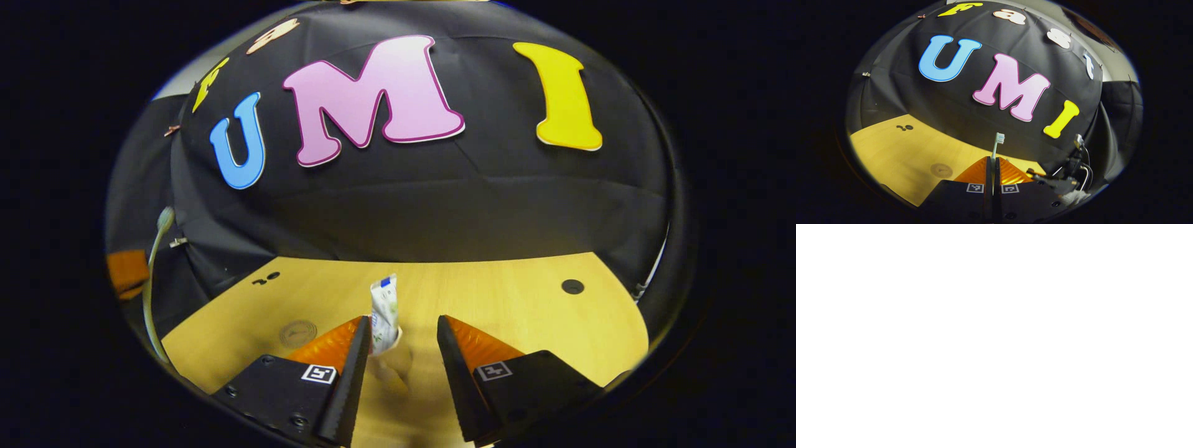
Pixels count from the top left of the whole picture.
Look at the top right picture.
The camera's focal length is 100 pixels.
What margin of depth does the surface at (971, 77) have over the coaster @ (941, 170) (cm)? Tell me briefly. Around 13.9 cm deeper.
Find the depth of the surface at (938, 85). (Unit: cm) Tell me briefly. About 44.1 cm from the camera.
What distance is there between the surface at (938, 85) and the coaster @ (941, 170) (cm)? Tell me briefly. 46.3 cm
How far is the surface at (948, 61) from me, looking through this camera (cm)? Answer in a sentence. It's about 39.3 cm away.
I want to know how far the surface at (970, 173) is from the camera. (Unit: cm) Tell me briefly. 8.4 cm.
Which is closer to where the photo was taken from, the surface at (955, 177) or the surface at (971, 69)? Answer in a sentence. The surface at (955, 177) is closer.
